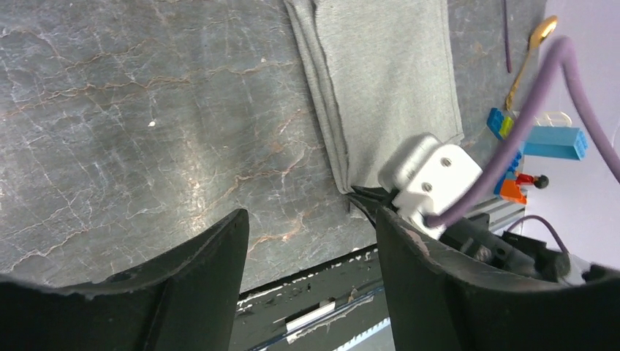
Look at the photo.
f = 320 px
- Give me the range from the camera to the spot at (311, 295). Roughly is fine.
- About 35 centimeters
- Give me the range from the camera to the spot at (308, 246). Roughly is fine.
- About 34 centimeters
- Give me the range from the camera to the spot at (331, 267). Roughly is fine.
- About 37 centimeters
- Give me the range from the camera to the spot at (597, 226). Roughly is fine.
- About 63 centimeters
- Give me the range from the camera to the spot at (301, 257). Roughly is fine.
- About 34 centimeters
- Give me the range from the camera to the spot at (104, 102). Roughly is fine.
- About 21 centimeters
